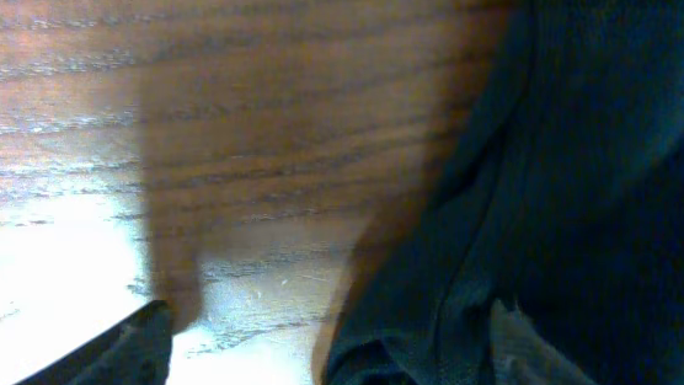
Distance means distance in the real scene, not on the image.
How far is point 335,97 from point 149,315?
62mm

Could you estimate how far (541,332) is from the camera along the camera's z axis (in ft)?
0.246

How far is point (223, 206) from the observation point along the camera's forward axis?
91mm

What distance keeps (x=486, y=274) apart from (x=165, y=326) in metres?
0.076

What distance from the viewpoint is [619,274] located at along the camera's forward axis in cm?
9.9

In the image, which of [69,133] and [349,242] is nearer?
[69,133]

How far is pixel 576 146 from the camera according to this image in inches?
3.67

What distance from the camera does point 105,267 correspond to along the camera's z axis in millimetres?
90

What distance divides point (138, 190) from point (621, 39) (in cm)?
11.1

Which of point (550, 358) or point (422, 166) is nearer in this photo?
point (550, 358)

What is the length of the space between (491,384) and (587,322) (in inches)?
1.11

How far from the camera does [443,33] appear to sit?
8.9 cm

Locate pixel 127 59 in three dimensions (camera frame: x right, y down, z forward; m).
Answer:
(-0.044, -0.027, 0.078)

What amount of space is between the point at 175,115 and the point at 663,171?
0.111m

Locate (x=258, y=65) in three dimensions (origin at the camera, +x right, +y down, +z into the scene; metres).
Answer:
(-0.018, -0.027, 0.084)

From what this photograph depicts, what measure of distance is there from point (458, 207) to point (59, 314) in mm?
98

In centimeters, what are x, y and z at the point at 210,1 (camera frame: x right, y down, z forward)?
(-2.6, -3.8, 7.8)

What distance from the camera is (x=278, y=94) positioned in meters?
0.086

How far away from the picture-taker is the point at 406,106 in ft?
0.304

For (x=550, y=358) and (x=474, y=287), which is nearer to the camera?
(x=550, y=358)

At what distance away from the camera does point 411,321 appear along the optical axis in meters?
0.095
